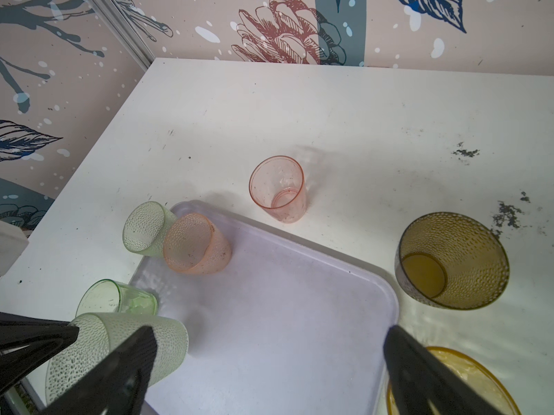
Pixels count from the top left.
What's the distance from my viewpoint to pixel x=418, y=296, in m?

0.211 metres

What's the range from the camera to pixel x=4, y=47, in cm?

46.5 centimetres

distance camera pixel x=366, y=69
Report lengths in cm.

42.7 centimetres

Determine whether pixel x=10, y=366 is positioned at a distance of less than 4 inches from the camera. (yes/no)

no

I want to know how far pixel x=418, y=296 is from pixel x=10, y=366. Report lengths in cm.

35.1 centimetres

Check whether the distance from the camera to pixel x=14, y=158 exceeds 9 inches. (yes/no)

yes

